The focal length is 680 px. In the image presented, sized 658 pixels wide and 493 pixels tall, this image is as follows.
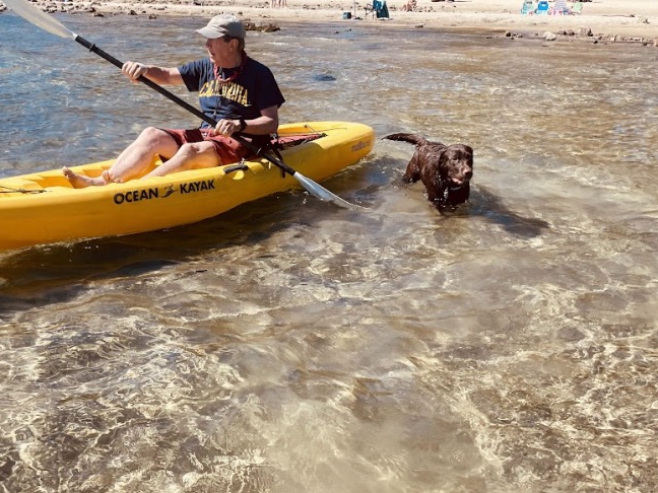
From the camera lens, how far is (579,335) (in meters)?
4.27

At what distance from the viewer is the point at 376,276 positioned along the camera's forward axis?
16.7 ft

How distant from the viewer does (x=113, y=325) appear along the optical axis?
427cm

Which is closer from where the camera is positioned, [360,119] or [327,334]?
[327,334]

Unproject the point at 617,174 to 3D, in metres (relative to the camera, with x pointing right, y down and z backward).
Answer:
(3.22, -0.81, -7.69)

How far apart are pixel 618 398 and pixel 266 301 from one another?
7.28 ft

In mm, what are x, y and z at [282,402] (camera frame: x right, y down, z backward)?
(-238, 794, -3559)

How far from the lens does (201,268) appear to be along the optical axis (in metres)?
5.14

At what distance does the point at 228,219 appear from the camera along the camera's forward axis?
6078mm

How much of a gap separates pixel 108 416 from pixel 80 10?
39.5m

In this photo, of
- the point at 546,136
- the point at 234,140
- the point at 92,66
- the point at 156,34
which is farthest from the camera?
the point at 156,34

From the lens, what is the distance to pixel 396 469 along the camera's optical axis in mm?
3114

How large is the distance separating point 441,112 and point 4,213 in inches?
310

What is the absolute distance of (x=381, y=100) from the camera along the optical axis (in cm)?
1213

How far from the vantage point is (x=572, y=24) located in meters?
27.3

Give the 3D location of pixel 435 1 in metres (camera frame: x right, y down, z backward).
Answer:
(5.80, -13.43, -36.86)

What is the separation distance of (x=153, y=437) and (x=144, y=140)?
3.12m

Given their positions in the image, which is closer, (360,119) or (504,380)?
(504,380)

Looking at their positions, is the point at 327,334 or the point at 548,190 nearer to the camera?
the point at 327,334

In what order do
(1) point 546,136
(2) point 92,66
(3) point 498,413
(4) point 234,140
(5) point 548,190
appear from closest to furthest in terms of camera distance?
(3) point 498,413 → (4) point 234,140 → (5) point 548,190 → (1) point 546,136 → (2) point 92,66

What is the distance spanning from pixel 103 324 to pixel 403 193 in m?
3.61

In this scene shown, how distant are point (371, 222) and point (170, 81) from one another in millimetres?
2183

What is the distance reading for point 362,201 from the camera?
674cm
